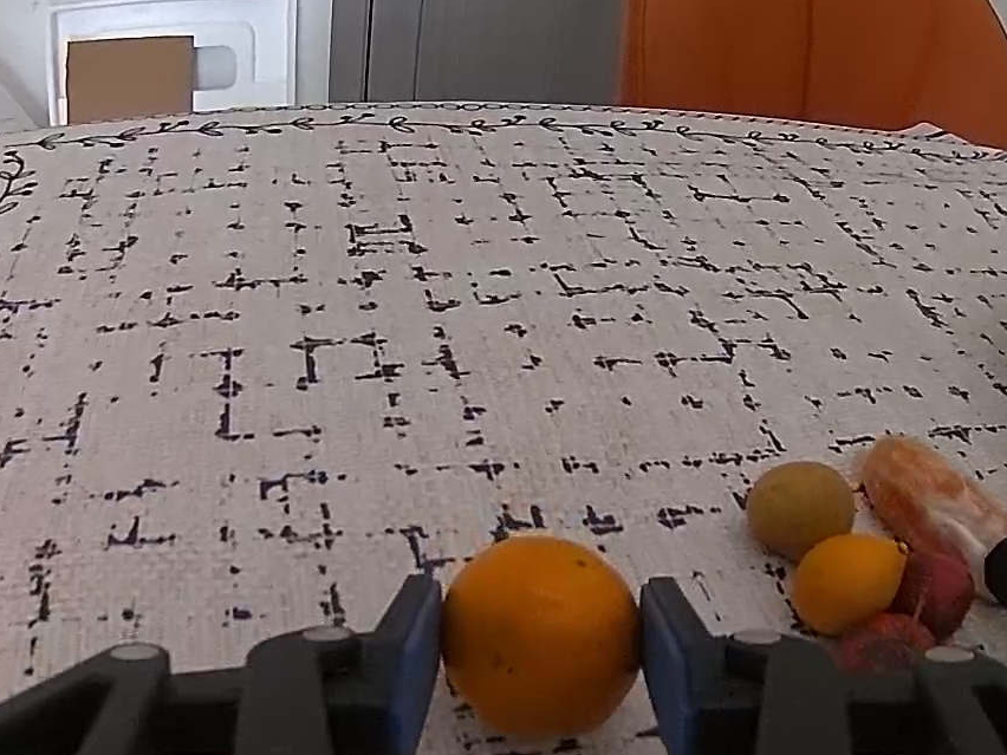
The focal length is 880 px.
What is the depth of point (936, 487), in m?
0.217
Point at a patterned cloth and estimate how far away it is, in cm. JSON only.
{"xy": [189, 382], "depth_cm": 23.7}
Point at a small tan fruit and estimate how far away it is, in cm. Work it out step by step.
Location: (800, 505)
Edge pixels: (752, 532), (845, 480)
Apparent size = √((845 − 752)² + (532 − 480)²) = 107 px
Actual size ≈ 2.7 cm
Distance from the camera = focal length × actual size / apparent size = 880 × 2.7 / 107 = 22.2 cm
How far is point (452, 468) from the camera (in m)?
0.223
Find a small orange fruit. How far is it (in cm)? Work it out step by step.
Location: (538, 616)
Edge pixels: (540, 534), (540, 736)
Apparent size = 736 − 534 = 202 px
Actual size ≈ 3.5 cm
Distance from the camera = focal length × actual size / apparent size = 880 × 3.5 / 202 = 15.2 cm
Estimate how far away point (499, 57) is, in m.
1.614
